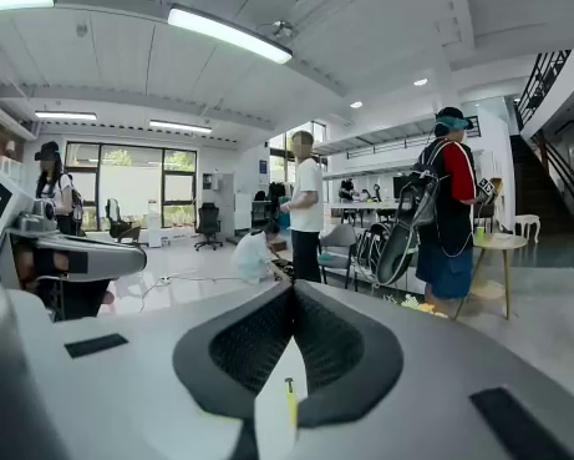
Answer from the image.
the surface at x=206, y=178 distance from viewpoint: 4.50 m
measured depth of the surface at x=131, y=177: 4.08 m
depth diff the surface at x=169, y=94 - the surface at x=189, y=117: -0.98 m
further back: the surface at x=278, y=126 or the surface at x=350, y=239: the surface at x=278, y=126
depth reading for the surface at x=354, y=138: 2.04 m
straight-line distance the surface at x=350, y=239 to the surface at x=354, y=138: 1.23 m
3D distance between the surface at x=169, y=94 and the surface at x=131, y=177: 2.93 m
